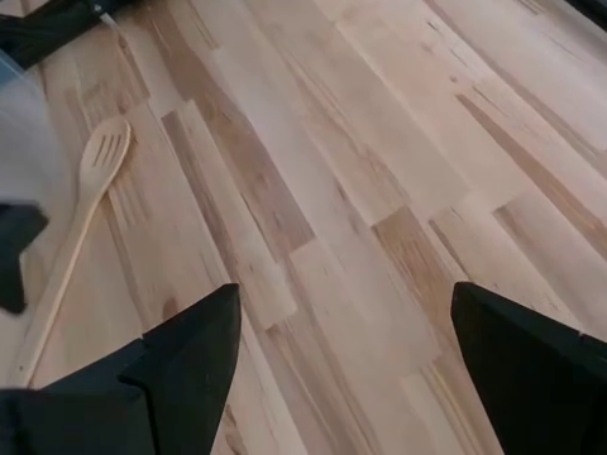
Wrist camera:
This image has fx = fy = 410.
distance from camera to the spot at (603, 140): 326mm.
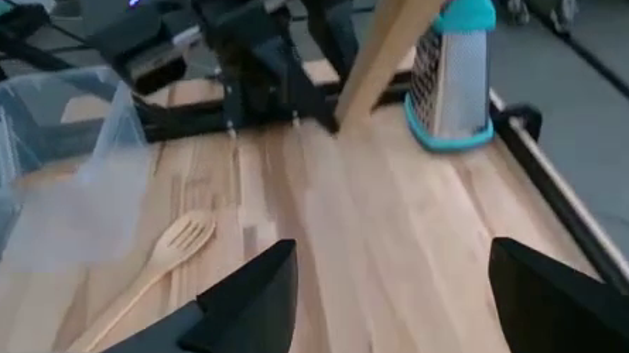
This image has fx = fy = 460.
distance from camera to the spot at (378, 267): 555mm.
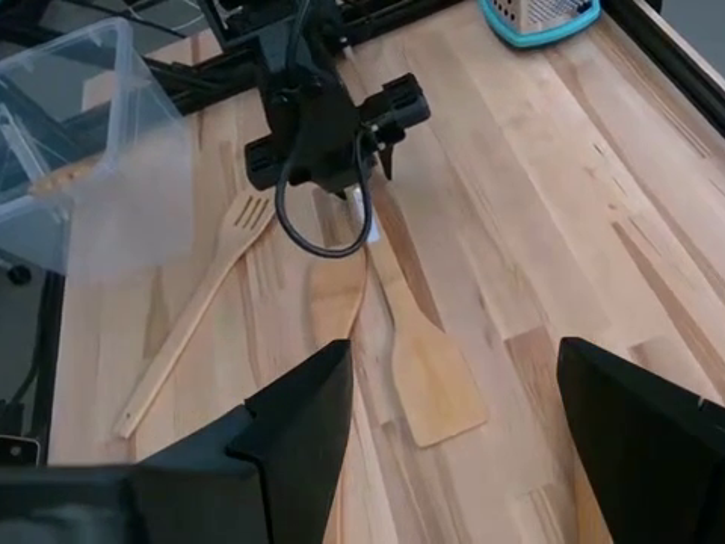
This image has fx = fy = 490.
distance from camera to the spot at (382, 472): 396mm.
